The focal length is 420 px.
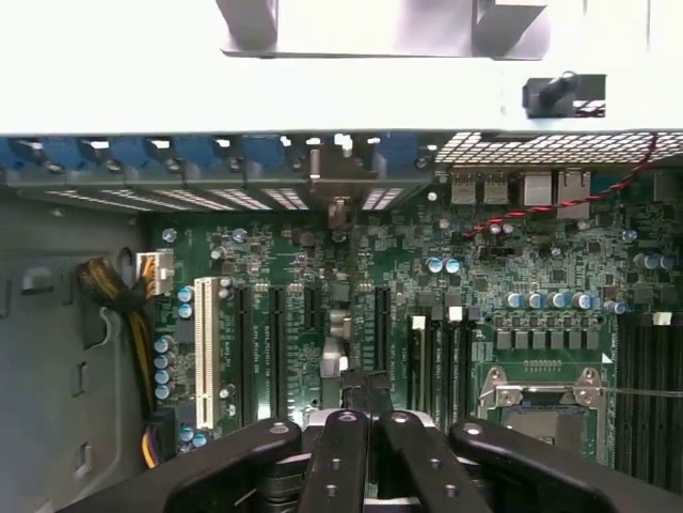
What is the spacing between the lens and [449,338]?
24.4 cm

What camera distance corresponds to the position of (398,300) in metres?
0.247

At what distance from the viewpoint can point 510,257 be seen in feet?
0.802

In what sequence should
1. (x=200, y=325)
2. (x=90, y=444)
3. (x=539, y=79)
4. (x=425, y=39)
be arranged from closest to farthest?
(x=539, y=79)
(x=90, y=444)
(x=200, y=325)
(x=425, y=39)

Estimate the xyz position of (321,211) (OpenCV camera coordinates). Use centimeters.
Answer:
(-1.1, -2.9, 24.3)

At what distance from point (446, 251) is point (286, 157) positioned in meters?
0.138

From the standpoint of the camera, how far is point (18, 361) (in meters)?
0.157

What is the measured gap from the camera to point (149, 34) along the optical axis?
262 mm

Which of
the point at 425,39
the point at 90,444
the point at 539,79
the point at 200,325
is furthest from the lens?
the point at 425,39

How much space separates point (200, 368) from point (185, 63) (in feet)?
0.596

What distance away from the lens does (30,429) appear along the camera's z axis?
0.163m

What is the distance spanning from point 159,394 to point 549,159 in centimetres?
24.6

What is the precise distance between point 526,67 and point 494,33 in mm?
182

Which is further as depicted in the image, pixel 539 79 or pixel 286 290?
pixel 286 290

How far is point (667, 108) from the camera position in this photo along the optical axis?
0.097m

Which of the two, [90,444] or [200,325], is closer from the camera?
[90,444]

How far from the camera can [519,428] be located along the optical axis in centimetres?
24.6

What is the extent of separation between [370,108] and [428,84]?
0.56 inches

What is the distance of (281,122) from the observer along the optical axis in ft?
0.317

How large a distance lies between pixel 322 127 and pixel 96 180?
3.50 inches

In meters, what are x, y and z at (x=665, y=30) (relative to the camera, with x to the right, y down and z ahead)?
(0.204, -0.145, 0.262)

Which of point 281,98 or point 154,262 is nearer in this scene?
point 281,98

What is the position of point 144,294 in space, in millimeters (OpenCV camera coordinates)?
(-97, 16, 206)
